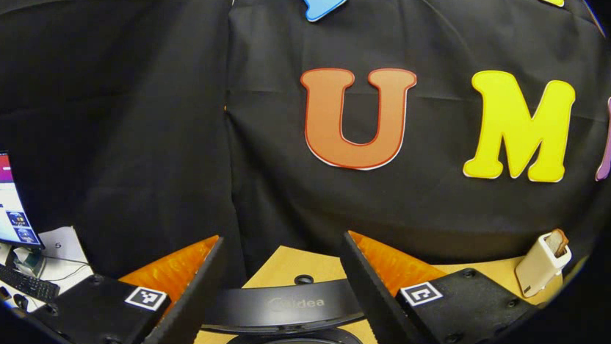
### Of the spot at [283, 254] and the spot at [106, 35], is the latter farther from the camera? Format: JSON
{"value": false}

### Estimate the true distance between the spot at [283, 254] and the spot at [106, 35]. Answer in mm. Format: JSON
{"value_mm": 934}

### the spot at [133, 203] further than 300 mm from cam
Format: JSON
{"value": true}

### Tell me how far into the scene the spot at [228, 117] sits, measured from the camera. Answer in mm. Format: JSON
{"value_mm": 738}

### What is the true 3D distance from the spot at [228, 117] to the spot at [208, 148]? Answer in mm. Format: JSON
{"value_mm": 137}

### What's the as-the-crow-flies distance from the spot at [195, 104] to the spot at [91, 97]? Answer in mm. Format: JSON
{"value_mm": 343}

### Give me the range from the camera to the spot at [195, 104]. Answer in mm. Format: JSON
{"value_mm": 652}

### The spot at [208, 148]: less than 1300 mm from camera? Format: JSON
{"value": true}

